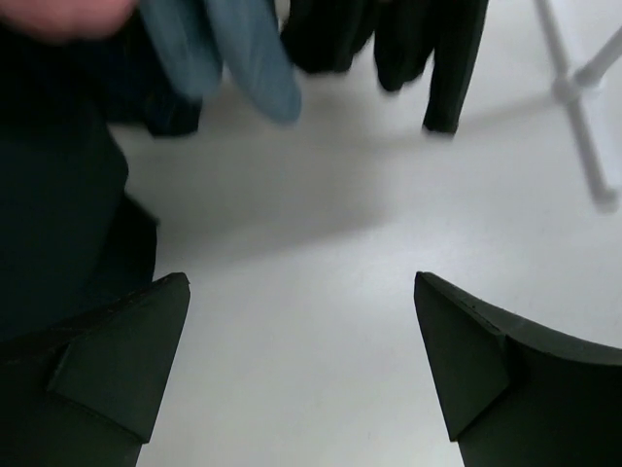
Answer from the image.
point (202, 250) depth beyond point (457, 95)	15.9 centimetres
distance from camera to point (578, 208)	49.7 centimetres
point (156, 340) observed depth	12.2 centimetres
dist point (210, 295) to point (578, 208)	48.8 centimetres
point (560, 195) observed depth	50.3 centimetres
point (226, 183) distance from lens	49.9 centimetres
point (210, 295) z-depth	45.5 centimetres
